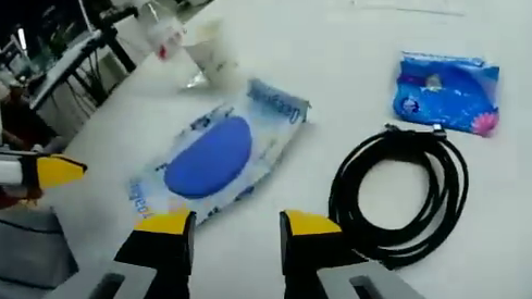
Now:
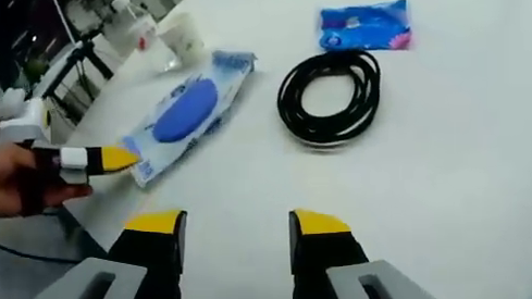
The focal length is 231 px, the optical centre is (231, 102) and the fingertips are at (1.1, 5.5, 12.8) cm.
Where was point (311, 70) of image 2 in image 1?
[379, 150]
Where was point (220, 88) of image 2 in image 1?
[256, 135]
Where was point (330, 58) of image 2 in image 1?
[405, 138]
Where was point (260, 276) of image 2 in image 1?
out of view
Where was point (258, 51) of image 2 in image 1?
[312, 96]
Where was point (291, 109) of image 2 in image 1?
[343, 207]
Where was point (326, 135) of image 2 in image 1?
[388, 255]
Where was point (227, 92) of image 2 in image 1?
[267, 148]
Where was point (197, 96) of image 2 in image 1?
[224, 140]
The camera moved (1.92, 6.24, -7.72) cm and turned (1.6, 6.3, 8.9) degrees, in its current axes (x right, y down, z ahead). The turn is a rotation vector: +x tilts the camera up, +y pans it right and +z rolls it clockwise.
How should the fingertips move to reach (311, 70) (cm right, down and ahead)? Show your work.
Same point in image 1: (379, 150)
Lens distortion: too large to triangulate
Depth ≈ 24.7 cm
Right of the camera ≈ 9.0 cm
Down from the camera ≈ -3.7 cm
Offset = (right, down, depth) - fingertips = (9.0, -3.7, 24.7) - (1.1, 5.5, 12.8) = (7.9, -9.2, 11.9) cm
Between the fingers? no
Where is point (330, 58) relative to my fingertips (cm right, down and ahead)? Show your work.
Same point in image 1: (405, 138)
Lens distortion: too large to triangulate
Depth ≈ 23.9 cm
Right of the camera ≈ 11.0 cm
Down from the camera ≈ -5.0 cm
Offset = (right, down, depth) - fingertips = (11.0, -5.0, 23.9) - (1.1, 5.5, 12.8) = (9.9, -10.5, 11.1) cm
Between the fingers? no
